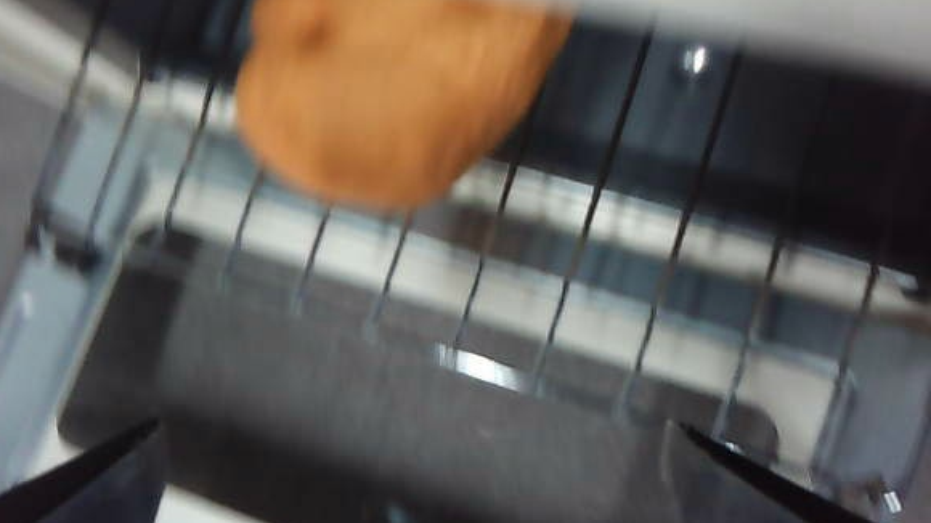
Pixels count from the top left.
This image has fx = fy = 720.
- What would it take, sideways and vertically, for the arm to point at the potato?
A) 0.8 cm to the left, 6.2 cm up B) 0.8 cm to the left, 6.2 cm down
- A)
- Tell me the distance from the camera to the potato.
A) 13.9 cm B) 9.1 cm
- A)
